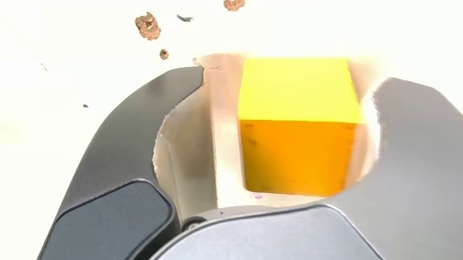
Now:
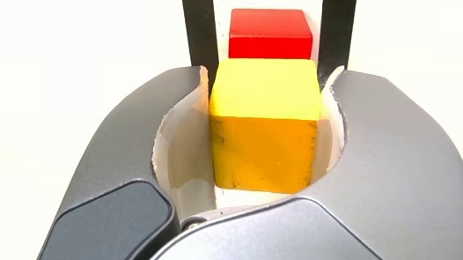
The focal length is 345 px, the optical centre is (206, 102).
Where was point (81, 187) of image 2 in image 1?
on the gripper
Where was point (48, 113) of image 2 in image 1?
out of view
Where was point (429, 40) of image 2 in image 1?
out of view
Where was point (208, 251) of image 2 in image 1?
moved
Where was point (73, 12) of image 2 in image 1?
out of view
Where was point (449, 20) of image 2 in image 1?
out of view
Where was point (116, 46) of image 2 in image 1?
out of view
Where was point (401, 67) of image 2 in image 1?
out of view
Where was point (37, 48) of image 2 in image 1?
out of view
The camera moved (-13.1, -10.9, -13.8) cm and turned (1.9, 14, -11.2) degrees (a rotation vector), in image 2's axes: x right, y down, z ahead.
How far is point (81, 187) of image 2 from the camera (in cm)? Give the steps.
Match in image 1: it moves with the camera, so can't triangulate
Depth ≈ 7.5 cm
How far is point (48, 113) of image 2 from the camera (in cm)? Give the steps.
Match in image 1: out of view, so can't triangulate
Depth ≈ 25.8 cm
